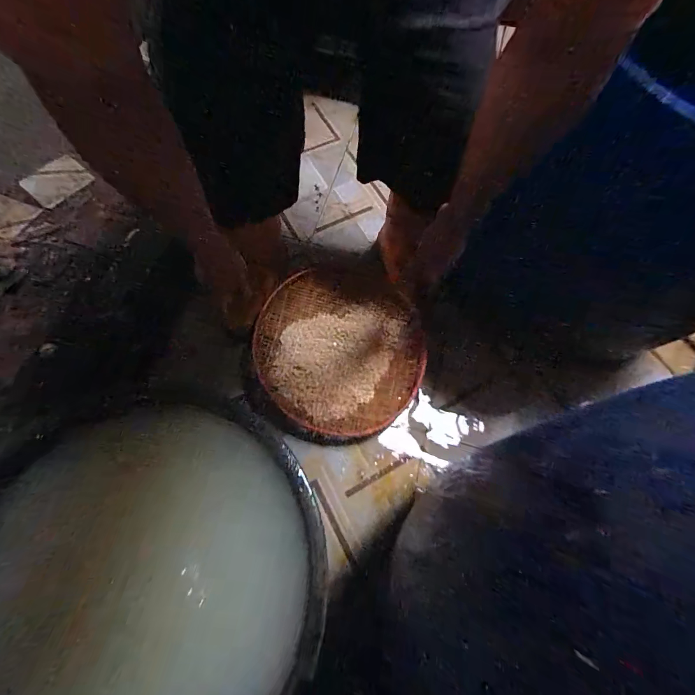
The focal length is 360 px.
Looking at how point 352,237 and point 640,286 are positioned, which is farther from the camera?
point 352,237

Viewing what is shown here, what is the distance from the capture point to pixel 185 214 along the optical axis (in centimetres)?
81.7

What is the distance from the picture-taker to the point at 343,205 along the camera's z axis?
103.2cm

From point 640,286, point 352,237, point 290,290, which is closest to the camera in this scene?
point 640,286

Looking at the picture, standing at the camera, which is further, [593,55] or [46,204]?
[46,204]

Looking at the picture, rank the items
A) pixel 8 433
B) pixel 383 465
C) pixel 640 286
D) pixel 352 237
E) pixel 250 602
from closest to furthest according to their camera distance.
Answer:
pixel 640 286, pixel 250 602, pixel 8 433, pixel 383 465, pixel 352 237

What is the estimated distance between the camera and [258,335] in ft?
2.648

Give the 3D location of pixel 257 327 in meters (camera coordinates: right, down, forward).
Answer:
(-0.206, -0.049, 0.812)

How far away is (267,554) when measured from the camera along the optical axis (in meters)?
0.503

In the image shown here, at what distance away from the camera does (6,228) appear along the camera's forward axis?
0.815 m

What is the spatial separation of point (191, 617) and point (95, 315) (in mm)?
575

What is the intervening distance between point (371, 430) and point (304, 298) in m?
0.353

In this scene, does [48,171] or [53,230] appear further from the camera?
[48,171]

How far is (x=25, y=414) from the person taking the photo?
2.002ft

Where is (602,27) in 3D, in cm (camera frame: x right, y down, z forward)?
(31.5, -39.7, 42.7)

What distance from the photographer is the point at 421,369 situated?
78.3cm

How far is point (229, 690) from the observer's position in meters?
0.423

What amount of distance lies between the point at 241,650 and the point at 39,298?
708mm

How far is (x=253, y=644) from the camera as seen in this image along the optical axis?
0.453 m

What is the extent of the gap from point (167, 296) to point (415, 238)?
0.580 m

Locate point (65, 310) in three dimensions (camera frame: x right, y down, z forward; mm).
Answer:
(-558, -75, 695)

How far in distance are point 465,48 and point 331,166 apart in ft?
2.413

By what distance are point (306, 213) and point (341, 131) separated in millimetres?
335
